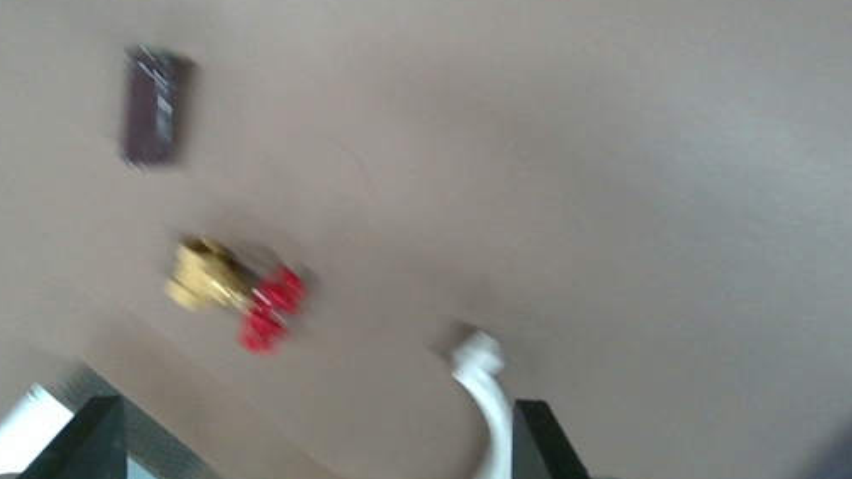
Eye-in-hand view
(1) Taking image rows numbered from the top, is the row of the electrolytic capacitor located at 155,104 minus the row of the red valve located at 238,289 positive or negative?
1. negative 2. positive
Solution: 1. negative
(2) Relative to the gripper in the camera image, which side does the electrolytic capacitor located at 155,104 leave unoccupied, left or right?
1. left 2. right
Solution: 2. right
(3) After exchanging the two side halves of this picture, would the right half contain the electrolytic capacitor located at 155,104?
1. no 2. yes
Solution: 2. yes
